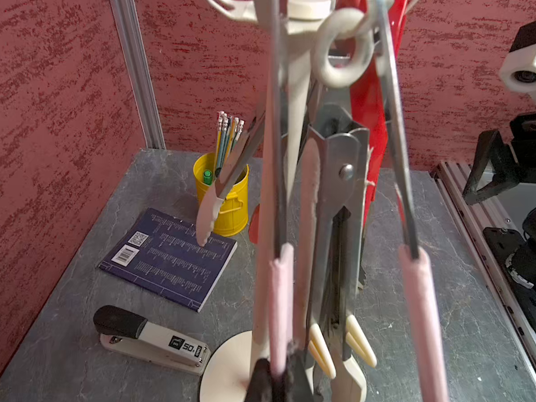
(1) What is the longest measurement of the stapler in centimetres?
Solution: 14.8
